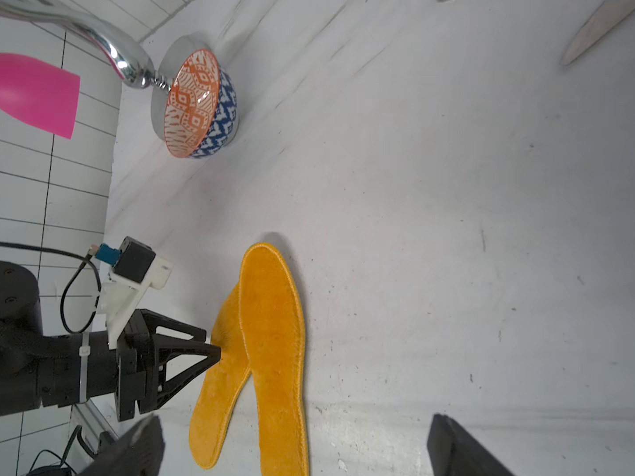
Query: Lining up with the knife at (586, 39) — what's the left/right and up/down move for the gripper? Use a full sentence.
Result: Before approaching the knife at (586, 39), the arm must first move 16.7 centimetres right and 12.0 centimetres up.
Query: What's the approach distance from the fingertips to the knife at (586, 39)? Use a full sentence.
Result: Projected onto the approach axis, the distance from the fingertips to the knife at (586, 39) comes to 14.8 centimetres.
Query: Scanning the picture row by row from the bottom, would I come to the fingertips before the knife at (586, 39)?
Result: Yes.
